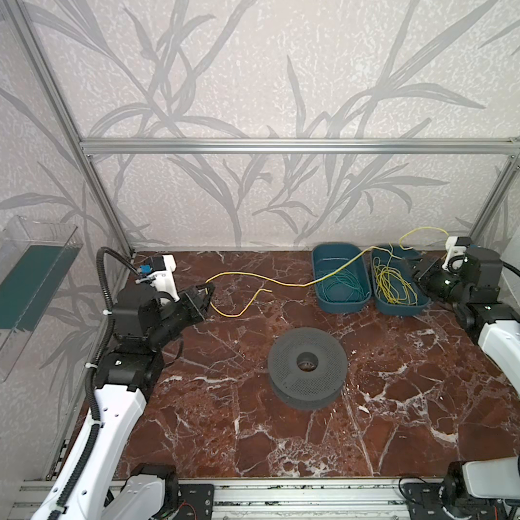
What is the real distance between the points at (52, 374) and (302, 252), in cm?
81.4
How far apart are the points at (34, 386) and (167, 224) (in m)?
0.604
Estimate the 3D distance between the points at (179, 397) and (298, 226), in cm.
65.5
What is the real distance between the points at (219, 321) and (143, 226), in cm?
44.0
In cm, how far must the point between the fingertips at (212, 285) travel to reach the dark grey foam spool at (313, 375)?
34.1
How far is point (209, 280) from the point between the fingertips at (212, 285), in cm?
1.3
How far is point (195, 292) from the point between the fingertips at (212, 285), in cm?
9.2
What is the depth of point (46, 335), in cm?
86.7
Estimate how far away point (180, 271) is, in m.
1.187
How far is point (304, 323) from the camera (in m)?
1.049
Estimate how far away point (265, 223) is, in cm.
120.3
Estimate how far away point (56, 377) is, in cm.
89.9
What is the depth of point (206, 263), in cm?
120.8
